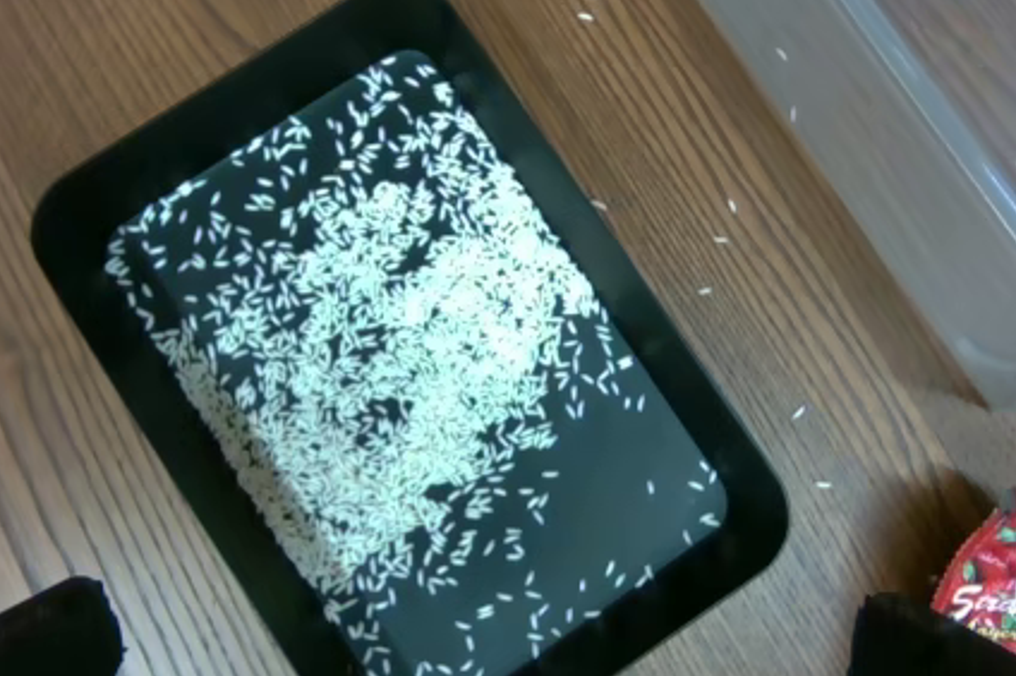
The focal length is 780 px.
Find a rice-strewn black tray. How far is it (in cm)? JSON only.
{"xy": [439, 672], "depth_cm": 31.6}
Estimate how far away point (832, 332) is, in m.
0.335
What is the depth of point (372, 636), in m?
0.317
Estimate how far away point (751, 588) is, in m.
0.325
